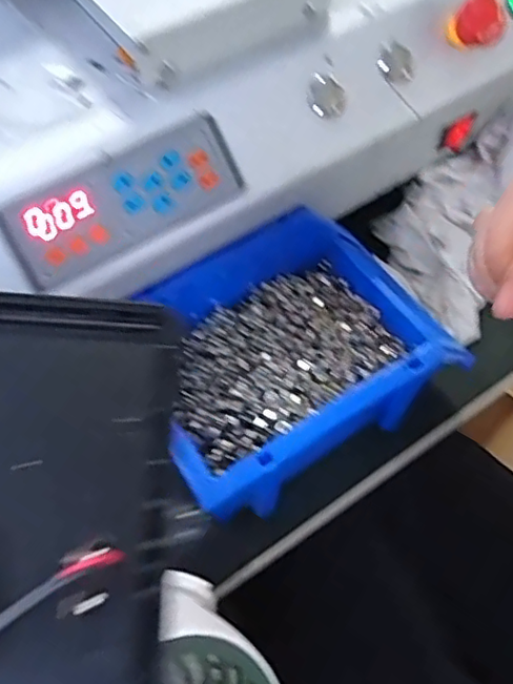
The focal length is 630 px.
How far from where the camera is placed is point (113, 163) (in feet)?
0.94

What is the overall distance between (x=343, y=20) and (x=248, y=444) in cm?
23.5

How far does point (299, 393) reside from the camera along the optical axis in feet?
1.14

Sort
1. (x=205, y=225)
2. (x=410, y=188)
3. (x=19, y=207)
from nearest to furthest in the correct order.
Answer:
1. (x=19, y=207)
2. (x=205, y=225)
3. (x=410, y=188)

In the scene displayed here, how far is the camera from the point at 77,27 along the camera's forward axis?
0.33 m

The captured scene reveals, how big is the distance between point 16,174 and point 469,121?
29.1cm

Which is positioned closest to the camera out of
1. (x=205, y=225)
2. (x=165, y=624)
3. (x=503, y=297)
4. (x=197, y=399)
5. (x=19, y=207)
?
(x=165, y=624)

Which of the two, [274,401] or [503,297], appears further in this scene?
[274,401]

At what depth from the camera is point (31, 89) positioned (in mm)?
301

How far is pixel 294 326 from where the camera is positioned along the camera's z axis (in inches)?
14.37

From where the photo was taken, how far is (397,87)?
344mm

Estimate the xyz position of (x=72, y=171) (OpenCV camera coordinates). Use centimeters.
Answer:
(-8.5, -7.9, 28.4)

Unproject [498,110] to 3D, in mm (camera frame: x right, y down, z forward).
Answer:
(168, -161, 431)

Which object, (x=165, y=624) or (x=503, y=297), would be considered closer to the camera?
(x=165, y=624)

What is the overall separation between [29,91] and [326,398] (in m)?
0.22

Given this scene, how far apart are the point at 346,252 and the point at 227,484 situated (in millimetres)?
176

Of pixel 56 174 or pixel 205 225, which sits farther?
pixel 205 225

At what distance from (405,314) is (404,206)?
0.10 meters

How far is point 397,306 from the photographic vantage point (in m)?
0.38

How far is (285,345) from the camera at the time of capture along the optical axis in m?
0.36

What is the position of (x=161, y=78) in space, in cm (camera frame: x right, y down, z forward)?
(-4.8, -13.3, 30.6)

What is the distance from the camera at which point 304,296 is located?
0.38 m

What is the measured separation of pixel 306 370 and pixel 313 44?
0.18m
